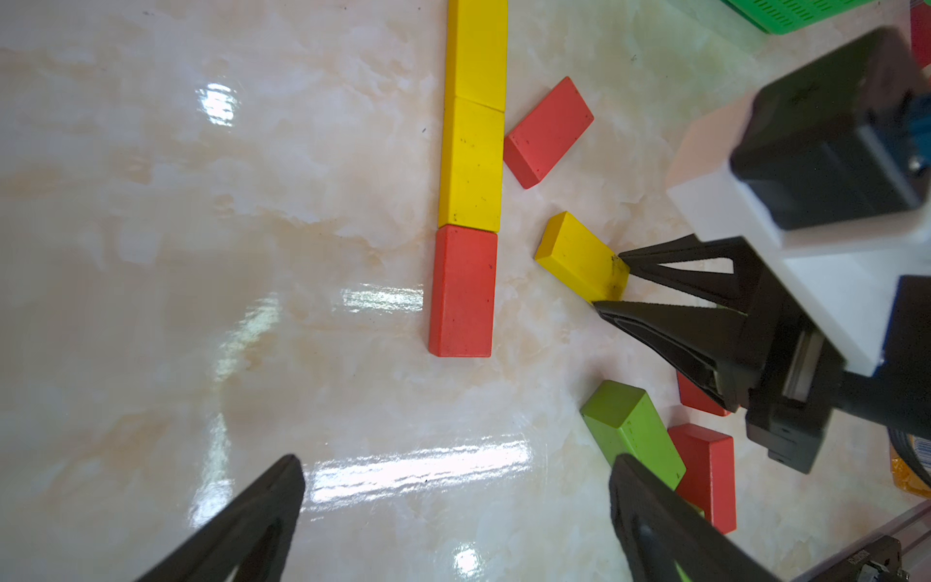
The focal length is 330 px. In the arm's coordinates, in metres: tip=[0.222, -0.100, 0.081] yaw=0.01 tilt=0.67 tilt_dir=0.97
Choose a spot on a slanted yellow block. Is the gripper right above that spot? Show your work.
Slanted yellow block: at (573, 255)
Going straight down, the gripper lands at: (401, 405)
Gap right in the image: about 0.095 m
Gap up in the image: about 0.072 m
Image right, in the arm's axes = (cos(yaw), sin(yaw)) = (cos(0.01), sin(0.01)) = (1.000, 0.010)
Image up, in the arm's axes = (-sin(yaw), cos(yaw)) = (-0.010, 1.000)
Move = gap right * image right + gap up * image up = 0.095 * (1.000, 0.010) + 0.072 * (-0.010, 1.000) = (0.094, 0.073) m
Goal = tip + move = (0.222, -0.100) + (0.094, 0.073) = (0.316, -0.027) m
Distance to move = sqrt(0.094^2 + 0.073^2) = 0.119 m
Lined up (within 0.02 m)? 0.119 >= 0.02, so no
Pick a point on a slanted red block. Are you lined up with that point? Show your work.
Slanted red block: at (706, 488)
Going straight down, the gripper lands at: (401, 405)
Gap right in the image: about 0.193 m
Gap up in the image: about -0.064 m
Image right, in the arm's axes = (cos(yaw), sin(yaw)) = (cos(0.01), sin(0.01)) = (1.000, 0.010)
Image up, in the arm's axes = (-sin(yaw), cos(yaw)) = (-0.010, 1.000)
Move = gap right * image right + gap up * image up = 0.193 * (1.000, 0.010) + (-0.064) * (-0.010, 1.000) = (0.194, -0.062) m
Goal = tip + move = (0.222, -0.100) + (0.194, -0.062) = (0.416, -0.162) m
Distance to move = sqrt(0.194^2 + (-0.062)^2) = 0.204 m
Lined up (within 0.02 m)? 0.204 >= 0.02, so no
